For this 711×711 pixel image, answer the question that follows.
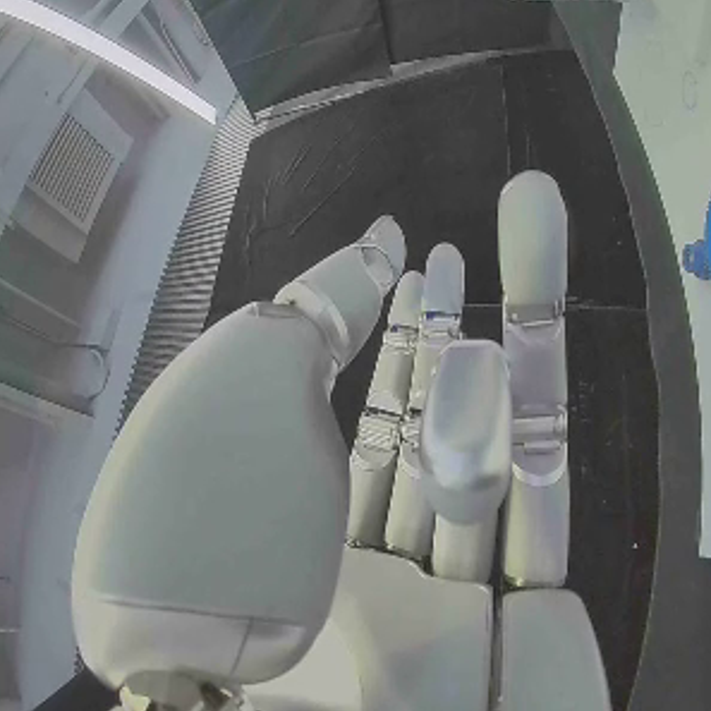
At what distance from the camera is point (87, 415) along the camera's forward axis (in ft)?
4.14

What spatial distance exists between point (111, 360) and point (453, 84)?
1860 millimetres

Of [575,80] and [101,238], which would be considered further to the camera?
[101,238]

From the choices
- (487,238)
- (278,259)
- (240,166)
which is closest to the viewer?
(487,238)

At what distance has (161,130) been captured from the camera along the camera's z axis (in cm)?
197.9

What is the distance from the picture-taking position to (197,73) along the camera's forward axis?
6.900 feet

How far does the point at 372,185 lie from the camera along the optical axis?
1.04 m

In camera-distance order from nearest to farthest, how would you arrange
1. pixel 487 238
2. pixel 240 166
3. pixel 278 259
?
pixel 487 238 → pixel 278 259 → pixel 240 166

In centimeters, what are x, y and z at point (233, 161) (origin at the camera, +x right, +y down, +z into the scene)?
(-60.9, -80.1, 146.3)

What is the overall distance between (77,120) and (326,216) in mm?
1787

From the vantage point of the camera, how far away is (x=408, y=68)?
3.911 feet

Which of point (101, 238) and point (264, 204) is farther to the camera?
point (101, 238)

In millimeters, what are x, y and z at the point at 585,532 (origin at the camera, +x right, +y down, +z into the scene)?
(501, 299, 565)

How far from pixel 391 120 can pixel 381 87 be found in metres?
0.22

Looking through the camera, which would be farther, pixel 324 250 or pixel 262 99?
pixel 262 99

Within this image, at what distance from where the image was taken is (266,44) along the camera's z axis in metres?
1.09

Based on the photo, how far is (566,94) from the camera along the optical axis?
886 mm

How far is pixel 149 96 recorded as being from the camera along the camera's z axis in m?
1.74

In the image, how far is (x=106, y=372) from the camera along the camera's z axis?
131.0cm

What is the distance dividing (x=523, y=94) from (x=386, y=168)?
0.56 metres

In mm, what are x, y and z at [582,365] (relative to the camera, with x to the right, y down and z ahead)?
(540, 17, 668)

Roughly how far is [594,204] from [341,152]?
34.88 inches

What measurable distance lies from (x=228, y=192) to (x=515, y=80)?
1286 millimetres
